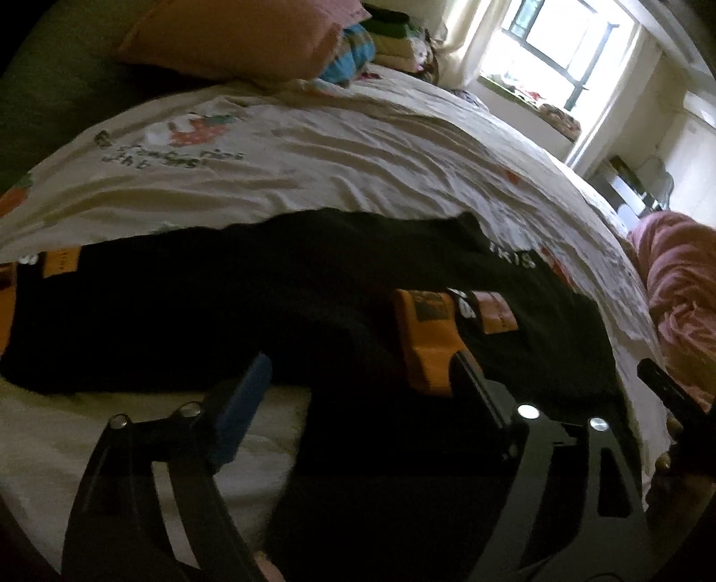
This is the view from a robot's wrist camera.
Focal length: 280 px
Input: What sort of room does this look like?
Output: A bedroom
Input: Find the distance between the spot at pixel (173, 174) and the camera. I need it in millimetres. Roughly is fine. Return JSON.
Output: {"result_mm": 231}
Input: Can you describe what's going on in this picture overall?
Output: A black long-sleeved garment with orange details is laid out on a bed with a pale, printed sheet, and dark gripper parts reach in from the bottom of the view. A pink pillow and a stack of folded fabric sit at the far side, with bunched pink fabric on the right. The room is dim, with daylight coming through a curtained window at the upper right.
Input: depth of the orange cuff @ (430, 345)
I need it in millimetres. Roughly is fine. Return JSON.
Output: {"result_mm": 188}
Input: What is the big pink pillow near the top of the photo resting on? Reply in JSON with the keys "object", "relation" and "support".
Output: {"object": "pink pillow", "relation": "on", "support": "bed"}
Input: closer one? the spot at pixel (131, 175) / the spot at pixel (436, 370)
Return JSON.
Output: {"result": "spot at pixel (436, 370)"}
